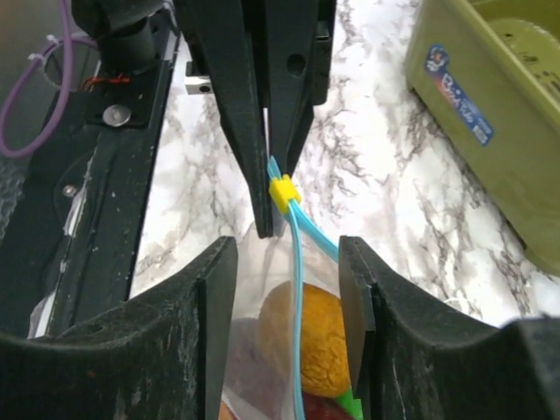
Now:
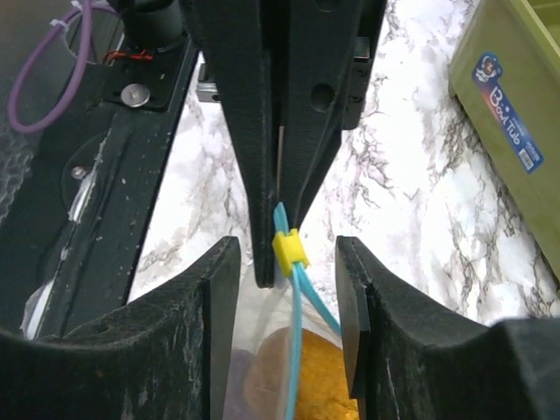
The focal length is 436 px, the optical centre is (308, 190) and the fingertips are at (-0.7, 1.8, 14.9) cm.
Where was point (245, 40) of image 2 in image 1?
[231, 24]
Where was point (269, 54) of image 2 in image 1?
[250, 36]
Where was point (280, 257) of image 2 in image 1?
[276, 198]
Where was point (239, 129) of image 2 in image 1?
[231, 99]
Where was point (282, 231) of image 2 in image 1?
[276, 177]
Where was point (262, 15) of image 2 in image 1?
[239, 1]
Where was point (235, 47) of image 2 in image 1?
[223, 31]
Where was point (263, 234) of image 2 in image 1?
[260, 187]
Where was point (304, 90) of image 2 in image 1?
[281, 61]
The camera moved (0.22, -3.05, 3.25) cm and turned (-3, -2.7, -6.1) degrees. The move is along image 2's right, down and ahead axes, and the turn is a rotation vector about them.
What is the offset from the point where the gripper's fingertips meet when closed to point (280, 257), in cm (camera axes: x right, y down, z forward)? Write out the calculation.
In image 1: (276, 198)
Lens distortion: small
Corrected for the turn = (276, 198) rotated by (3, 2.7, 6.1) degrees = (297, 173)
Disparity in y = 173 - 257 = -84 px
Pixels from centre = 173 - 190 = -17 px
Depth = (focal length * move down - pixels from centre * move ahead) / disparity = (436 * (-3.05) - (-17) * 3.25) / (-84) = (-1329.8 - (-55.25)) / (-84) = -1274.55 / (-84) = 15.2 cm
Right of the camera = (x - centre x) * depth / focal length = (280 - 308) * 15.2 / 436 = -1.0 cm
Down from the camera = (y - centre y) * depth / focal length = (257 - 190) * 15.2 / 436 = 2.3 cm
Offset = (right, down, depth) - fingertips = (-1.0, 2.3, 15.2) - (-0.7, 1.8, 14.9) = (-0.3, 0.5, 0.3) cm
Between the fingers? yes
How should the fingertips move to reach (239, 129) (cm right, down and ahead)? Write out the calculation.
In image 1: (231, 99)
Lens distortion: small
Corrected for the turn = (231, 99) rotated by (3, 2.7, 6.1) degrees = (262, 69)
Disparity in y = 69 - 129 = -60 px
Pixels from centre = 69 - 190 = -121 px
Depth = (focal length * move down - pixels from centre * move ahead) / disparity = (436 * (-3.05) - (-121) * 3.25) / (-60) = (-1329.8 - (-393.25)) / (-60) = -936.55 / (-60) = 15.6 cm
Right of the camera = (x - centre x) * depth / focal length = (239 - 308) * 15.6 / 436 = -2.5 cm
Down from the camera = (y - centre y) * depth / focal length = (129 - 190) * 15.6 / 436 = -2.2 cm
Offset = (right, down, depth) - fingertips = (-2.5, -2.2, 15.6) - (-0.7, 1.8, 14.9) = (-1.8, -4.0, 0.7) cm
Between the fingers? no
